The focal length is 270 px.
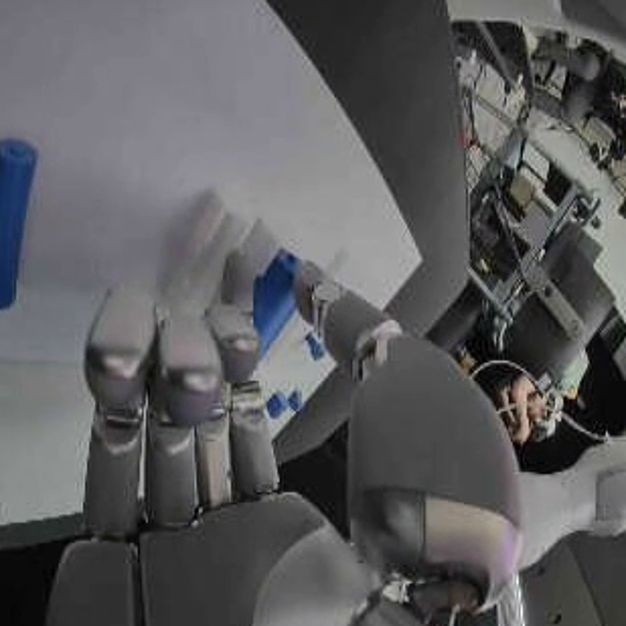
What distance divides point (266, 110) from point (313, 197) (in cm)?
5.3

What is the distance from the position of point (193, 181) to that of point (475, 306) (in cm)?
149.0

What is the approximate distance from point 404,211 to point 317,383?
21.4cm

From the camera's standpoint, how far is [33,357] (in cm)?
9.0

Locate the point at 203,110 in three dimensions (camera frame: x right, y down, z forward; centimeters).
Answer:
(-3.9, -6.3, 8.8)

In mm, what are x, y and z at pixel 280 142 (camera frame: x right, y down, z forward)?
(-14, -63, 117)

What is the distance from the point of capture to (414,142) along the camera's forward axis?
17.7cm

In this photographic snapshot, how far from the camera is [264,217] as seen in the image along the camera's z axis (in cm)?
13.8

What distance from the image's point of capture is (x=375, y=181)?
6.83 inches

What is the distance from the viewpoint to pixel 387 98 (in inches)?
5.46

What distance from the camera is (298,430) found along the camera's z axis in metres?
0.50

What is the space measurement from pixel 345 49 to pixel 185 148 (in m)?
0.08

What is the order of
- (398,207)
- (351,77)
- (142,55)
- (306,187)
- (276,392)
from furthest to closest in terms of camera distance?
(276,392)
(398,207)
(306,187)
(351,77)
(142,55)

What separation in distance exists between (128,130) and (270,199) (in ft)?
0.24

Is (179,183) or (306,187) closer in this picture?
(179,183)

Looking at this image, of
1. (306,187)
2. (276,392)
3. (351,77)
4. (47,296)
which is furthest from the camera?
(276,392)

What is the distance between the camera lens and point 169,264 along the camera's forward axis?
11.9 cm

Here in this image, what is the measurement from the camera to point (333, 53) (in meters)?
0.10

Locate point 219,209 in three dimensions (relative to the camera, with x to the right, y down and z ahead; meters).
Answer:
(-0.041, -0.038, 0.114)

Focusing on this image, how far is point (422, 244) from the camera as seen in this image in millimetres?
295

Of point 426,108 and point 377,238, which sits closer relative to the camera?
point 426,108

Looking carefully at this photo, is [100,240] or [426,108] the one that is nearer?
[100,240]

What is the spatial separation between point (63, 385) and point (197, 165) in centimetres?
12.7
